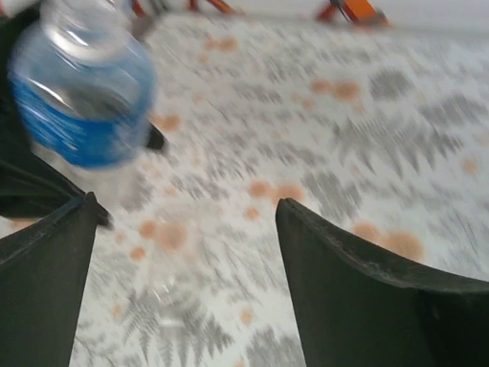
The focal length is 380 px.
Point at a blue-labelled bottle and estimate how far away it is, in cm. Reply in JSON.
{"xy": [83, 78], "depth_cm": 16.4}
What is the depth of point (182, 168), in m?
0.607
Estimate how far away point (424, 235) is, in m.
0.417
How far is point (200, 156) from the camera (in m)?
0.606
